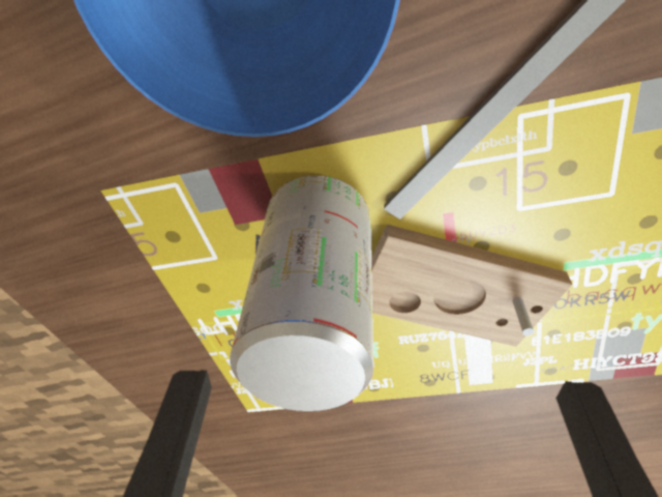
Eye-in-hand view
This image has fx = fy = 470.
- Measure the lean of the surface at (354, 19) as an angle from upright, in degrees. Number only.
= 41
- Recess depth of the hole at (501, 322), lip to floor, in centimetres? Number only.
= 0.4
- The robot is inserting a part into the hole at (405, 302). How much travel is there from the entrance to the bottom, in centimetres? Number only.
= 0.6
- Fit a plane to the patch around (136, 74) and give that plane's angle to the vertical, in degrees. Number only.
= 9
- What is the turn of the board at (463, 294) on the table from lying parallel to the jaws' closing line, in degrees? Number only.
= 16
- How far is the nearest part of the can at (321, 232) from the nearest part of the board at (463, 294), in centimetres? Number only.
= 1.1
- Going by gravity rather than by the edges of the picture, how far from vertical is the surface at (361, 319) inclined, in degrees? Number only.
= 0
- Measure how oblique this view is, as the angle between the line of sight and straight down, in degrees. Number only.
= 41
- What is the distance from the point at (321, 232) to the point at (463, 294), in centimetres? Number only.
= 14.3
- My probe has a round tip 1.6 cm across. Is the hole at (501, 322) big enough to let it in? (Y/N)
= N
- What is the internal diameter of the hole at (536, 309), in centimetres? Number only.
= 0.9
